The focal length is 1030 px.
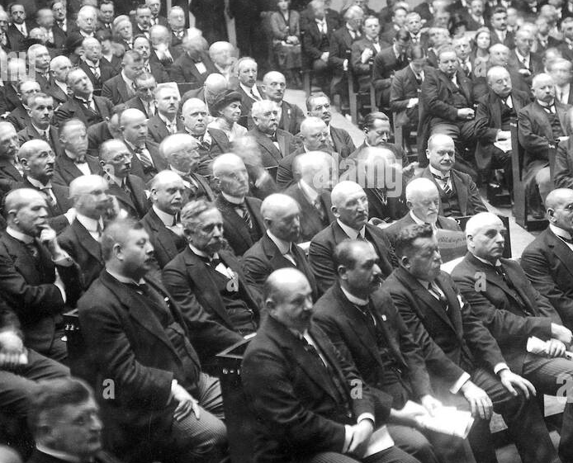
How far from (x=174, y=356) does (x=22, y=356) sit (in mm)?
555

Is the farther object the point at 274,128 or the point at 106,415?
the point at 274,128

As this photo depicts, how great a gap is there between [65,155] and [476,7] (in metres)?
5.35

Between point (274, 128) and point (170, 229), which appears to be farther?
point (274, 128)

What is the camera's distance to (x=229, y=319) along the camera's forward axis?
4102mm

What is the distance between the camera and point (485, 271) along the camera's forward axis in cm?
423

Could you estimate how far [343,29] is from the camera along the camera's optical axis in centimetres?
889

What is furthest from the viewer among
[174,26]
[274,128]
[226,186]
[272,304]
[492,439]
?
[174,26]

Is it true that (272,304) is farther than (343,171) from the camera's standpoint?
No

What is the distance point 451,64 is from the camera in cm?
749

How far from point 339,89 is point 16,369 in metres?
5.61

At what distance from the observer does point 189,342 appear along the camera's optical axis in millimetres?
3950

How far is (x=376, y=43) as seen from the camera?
869 centimetres

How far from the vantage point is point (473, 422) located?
12.4 ft

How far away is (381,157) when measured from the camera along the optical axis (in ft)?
17.9

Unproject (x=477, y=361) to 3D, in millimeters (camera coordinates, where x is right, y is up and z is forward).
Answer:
(755, -513, 4057)

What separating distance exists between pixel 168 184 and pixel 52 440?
1768 millimetres

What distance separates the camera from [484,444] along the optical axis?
12.7 ft

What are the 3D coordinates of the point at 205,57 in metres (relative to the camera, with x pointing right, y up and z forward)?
(-0.63, 1.38, 8.21)

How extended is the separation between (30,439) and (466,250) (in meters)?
2.34

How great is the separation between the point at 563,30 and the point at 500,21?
55 centimetres

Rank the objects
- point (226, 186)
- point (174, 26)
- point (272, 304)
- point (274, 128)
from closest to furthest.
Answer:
1. point (272, 304)
2. point (226, 186)
3. point (274, 128)
4. point (174, 26)

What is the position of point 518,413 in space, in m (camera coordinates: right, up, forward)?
(0.89, -0.70, 3.95)
